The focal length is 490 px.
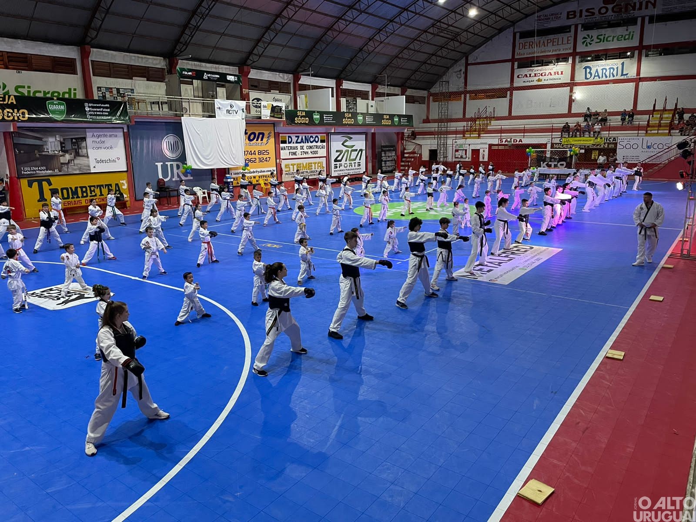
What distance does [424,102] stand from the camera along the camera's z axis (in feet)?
190

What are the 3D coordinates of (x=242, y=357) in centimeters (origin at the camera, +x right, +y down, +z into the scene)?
(-203, 186, 934)

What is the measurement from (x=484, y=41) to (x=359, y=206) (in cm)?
3424

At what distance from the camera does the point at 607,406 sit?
286 inches

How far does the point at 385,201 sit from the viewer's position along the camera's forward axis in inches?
934

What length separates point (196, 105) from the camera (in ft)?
105

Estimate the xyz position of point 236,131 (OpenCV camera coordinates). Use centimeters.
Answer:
(-739, -861, 3238)

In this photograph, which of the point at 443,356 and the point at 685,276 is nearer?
the point at 443,356

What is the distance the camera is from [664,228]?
67.5 feet

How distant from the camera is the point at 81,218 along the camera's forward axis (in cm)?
2634

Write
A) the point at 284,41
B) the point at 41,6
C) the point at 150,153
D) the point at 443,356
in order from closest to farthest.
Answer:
the point at 443,356
the point at 41,6
the point at 150,153
the point at 284,41

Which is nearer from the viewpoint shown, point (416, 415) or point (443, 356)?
point (416, 415)

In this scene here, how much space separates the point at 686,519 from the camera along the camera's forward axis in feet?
11.1

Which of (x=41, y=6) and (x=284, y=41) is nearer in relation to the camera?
(x=41, y=6)

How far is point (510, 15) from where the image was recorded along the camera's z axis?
48125 millimetres

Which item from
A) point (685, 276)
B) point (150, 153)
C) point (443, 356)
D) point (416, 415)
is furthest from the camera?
point (150, 153)

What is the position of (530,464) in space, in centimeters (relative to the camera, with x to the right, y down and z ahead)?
(226, 253, 604)

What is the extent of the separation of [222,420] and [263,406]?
0.66 m

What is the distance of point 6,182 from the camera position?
80.9ft

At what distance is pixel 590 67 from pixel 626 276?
41236 mm

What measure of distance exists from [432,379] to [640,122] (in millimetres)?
46516

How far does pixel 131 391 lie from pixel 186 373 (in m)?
1.84

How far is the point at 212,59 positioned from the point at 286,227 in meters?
18.2
